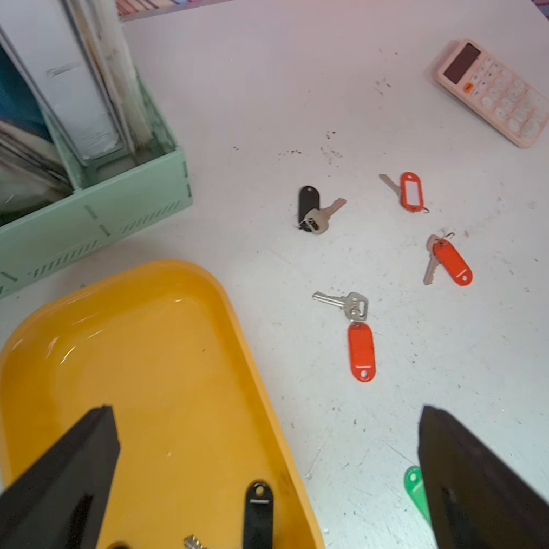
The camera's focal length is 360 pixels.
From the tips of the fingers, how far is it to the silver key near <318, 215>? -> It measures 0.293 m.
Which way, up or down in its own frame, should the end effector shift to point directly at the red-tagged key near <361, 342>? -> Shift down.
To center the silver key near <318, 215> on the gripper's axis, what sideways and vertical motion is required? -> It's 0.056 m right and 0.074 m down in the gripper's frame.
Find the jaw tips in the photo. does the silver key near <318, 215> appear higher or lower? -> In the photo, the silver key near <318, 215> appears higher than the jaw tips.
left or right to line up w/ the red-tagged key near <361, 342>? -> Right!
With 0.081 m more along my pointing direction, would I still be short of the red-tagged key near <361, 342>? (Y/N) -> Y
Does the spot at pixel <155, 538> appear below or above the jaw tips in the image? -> The spot at pixel <155, 538> appears below the jaw tips in the image.
